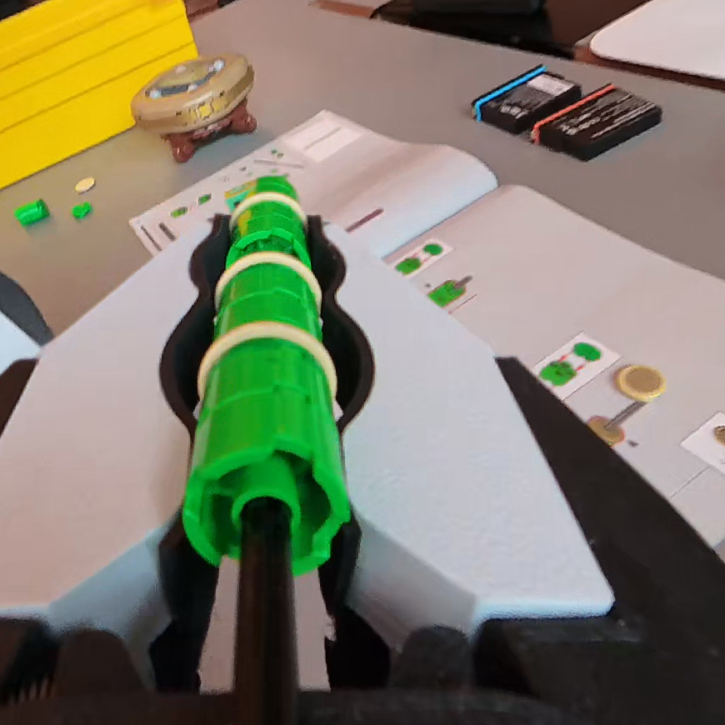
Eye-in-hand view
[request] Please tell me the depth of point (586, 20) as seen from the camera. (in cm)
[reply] 49.4 centimeters
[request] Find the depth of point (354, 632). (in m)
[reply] 0.225 meters
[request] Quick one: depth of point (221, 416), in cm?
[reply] 7.3 centimeters
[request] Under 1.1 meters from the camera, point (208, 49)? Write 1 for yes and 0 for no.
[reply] 1
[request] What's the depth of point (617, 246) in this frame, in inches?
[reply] 12.6 inches
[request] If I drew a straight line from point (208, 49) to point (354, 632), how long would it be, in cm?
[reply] 66.9 centimeters
